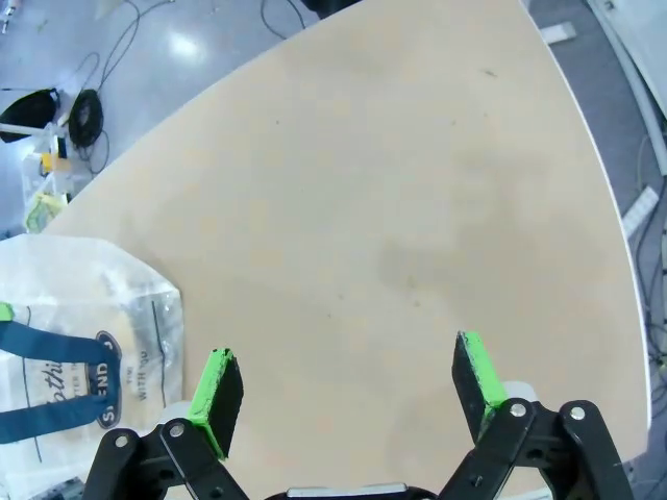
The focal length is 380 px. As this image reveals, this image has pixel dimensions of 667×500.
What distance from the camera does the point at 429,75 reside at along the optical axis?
0.362 m

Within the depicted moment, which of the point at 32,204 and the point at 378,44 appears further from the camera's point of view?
the point at 32,204

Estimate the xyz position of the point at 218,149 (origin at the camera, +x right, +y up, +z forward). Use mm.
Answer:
(-149, 139, 460)

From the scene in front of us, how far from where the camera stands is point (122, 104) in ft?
5.959

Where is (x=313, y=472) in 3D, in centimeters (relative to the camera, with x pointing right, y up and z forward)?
(-2.7, -27.4, 43.0)

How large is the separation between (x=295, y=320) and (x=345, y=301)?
6.5 cm

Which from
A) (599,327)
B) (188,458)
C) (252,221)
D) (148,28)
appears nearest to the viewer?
(188,458)

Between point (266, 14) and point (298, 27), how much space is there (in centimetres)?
21.3

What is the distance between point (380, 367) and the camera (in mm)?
397

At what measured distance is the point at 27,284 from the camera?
0.319 m

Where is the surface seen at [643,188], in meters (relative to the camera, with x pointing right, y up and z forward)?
(1.106, 0.248, 1.019)

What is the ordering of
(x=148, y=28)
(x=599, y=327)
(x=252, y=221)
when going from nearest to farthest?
(x=599, y=327), (x=252, y=221), (x=148, y=28)

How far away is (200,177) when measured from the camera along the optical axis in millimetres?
471

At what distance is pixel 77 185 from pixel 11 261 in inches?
83.00

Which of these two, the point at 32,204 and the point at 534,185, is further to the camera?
the point at 32,204

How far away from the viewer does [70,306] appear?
1.165ft

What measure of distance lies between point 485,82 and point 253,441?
0.513 m

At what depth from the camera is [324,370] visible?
0.420 meters

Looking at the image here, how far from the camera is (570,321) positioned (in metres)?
0.324

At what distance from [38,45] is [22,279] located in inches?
145.53

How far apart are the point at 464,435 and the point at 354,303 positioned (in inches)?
7.55

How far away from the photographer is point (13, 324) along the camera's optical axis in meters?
0.283

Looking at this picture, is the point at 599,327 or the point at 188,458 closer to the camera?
the point at 188,458
